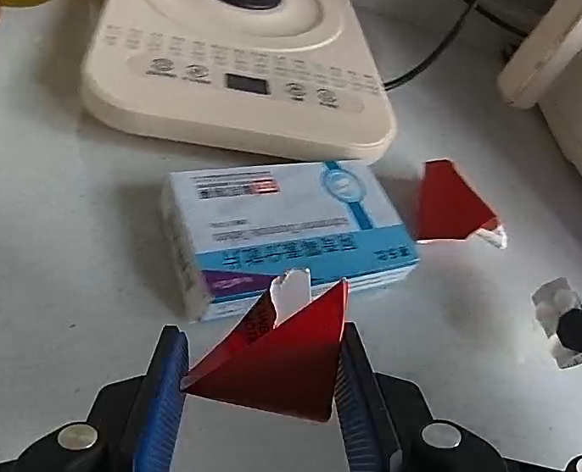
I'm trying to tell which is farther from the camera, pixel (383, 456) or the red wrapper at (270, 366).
The more distant is the red wrapper at (270, 366).
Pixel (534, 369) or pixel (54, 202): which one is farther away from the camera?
Pixel (534, 369) is the more distant one.
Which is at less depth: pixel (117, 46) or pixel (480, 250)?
Pixel (117, 46) is nearer.
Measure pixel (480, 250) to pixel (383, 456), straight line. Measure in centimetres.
23.2 cm or so.
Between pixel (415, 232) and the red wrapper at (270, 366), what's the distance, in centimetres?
It's about 18.1 cm.
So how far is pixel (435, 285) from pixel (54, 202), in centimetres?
Estimated: 18.8 cm.
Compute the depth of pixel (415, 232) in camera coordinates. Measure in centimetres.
Its depth is about 27.8 cm.
